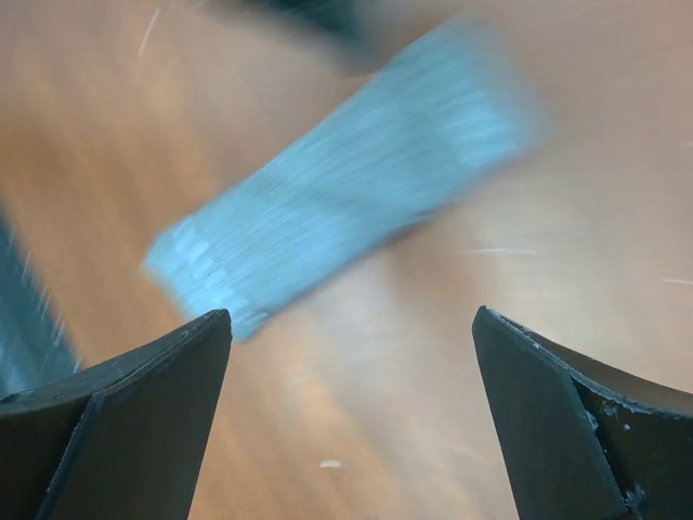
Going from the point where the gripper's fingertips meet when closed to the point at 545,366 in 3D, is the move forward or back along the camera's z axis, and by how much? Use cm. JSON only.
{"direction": "back", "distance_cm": 5.3}

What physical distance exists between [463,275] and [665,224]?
128 millimetres

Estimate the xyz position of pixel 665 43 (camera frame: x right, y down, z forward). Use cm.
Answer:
(19.0, -13.7, 25.9)

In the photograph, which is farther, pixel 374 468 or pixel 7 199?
pixel 7 199

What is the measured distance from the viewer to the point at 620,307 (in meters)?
0.272

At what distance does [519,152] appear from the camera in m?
0.280

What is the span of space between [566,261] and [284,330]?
0.203 meters

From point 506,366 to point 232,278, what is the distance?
0.219 m

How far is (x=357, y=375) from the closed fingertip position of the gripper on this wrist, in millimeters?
173

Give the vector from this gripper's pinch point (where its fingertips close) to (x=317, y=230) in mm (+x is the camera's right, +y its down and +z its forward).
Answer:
(-23, -42, 134)

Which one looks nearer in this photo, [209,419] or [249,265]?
[209,419]

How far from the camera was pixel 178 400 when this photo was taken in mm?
106

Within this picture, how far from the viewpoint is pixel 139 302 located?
34.5cm

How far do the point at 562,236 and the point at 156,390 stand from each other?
26.1 cm

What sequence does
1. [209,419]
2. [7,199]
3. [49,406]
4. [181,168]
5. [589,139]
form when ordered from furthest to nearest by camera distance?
1. [7,199]
2. [181,168]
3. [589,139]
4. [209,419]
5. [49,406]

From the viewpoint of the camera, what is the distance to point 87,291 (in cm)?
35.4

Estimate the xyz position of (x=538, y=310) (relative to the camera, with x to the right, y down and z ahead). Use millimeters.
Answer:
(122, 29, 283)

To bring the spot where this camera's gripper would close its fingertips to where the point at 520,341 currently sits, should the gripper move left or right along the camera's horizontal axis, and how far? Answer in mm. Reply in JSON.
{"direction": "right", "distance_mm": 45}

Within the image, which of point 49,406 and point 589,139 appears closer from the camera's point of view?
point 49,406

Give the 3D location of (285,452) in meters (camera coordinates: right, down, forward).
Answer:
(-0.054, 0.143, 0.327)

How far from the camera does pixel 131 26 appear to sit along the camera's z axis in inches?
13.07

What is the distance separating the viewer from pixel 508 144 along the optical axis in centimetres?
28.0

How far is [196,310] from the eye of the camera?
0.300 meters

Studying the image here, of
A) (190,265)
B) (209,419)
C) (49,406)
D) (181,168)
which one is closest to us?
(49,406)

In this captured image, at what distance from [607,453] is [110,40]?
0.415 metres

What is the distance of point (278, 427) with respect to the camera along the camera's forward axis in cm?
32.7
